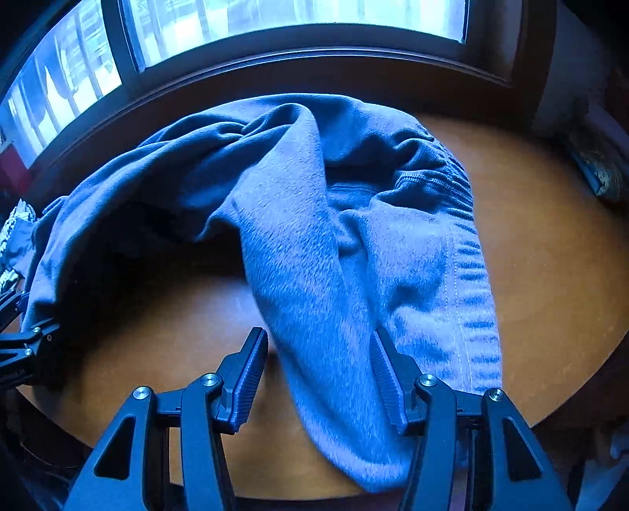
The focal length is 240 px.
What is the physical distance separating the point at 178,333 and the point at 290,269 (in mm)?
99

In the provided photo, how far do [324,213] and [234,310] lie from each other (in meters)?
0.08

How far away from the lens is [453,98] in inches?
10.75

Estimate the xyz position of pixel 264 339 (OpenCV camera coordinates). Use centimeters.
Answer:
(-2.4, 3.5, 10.6)

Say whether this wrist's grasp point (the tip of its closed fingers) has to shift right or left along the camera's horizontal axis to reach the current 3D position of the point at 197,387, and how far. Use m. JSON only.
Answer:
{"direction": "left", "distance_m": 0.040}

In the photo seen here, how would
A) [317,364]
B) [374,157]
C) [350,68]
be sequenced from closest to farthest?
1. [317,364]
2. [374,157]
3. [350,68]

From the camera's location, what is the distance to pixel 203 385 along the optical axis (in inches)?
2.63

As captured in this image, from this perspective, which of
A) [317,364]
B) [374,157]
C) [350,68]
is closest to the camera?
[317,364]

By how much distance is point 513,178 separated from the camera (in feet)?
0.66

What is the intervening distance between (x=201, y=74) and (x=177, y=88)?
0.138 feet

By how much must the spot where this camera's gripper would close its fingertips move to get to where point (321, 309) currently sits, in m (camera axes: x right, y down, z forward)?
(0.001, -0.019, -0.036)

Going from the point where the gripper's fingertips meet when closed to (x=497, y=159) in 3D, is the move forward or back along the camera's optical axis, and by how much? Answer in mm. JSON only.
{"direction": "forward", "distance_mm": 91}

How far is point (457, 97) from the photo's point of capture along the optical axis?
10.60 inches

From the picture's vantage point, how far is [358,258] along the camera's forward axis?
0.13 m

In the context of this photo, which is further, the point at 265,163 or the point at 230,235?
the point at 230,235

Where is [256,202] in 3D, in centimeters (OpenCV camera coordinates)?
(-2.7, -2.9, 10.8)

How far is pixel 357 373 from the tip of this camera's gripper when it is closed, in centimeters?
4.2

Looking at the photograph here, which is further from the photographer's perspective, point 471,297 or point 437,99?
point 437,99

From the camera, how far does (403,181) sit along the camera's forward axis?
0.433 ft

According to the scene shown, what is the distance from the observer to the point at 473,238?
0.12 m

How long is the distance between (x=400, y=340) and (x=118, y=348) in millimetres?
194

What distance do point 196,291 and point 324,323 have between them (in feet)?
0.34

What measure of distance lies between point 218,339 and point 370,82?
1.215 ft

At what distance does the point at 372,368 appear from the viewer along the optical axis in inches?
3.73

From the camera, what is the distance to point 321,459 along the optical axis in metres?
0.10

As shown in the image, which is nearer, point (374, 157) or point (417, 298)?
point (417, 298)

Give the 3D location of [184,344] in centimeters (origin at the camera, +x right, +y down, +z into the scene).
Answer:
(-8.3, 5.1, 13.1)
